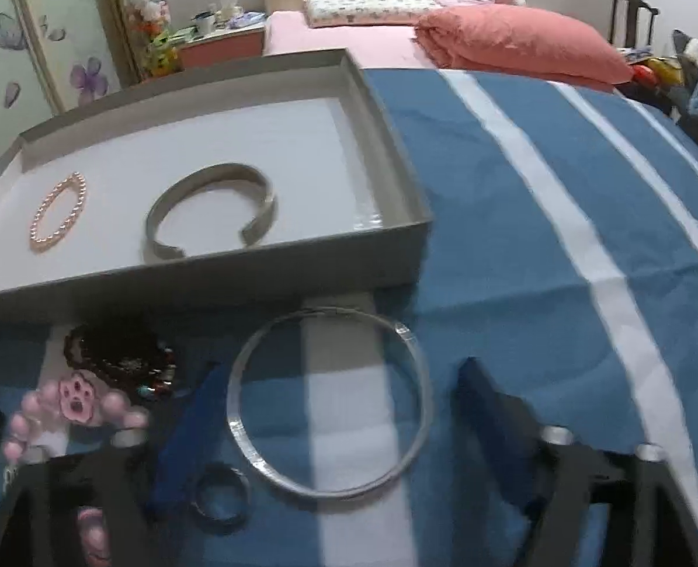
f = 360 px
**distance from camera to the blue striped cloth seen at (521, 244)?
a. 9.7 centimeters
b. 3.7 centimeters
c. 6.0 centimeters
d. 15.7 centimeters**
d.

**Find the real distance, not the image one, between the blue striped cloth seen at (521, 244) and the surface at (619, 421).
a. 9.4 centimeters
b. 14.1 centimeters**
a.

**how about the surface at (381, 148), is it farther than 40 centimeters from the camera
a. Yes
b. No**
b.

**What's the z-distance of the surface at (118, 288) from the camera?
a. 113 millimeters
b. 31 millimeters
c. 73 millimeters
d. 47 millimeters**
a.

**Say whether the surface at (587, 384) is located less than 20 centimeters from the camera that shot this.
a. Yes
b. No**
a.

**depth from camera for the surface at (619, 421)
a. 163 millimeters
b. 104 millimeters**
b.

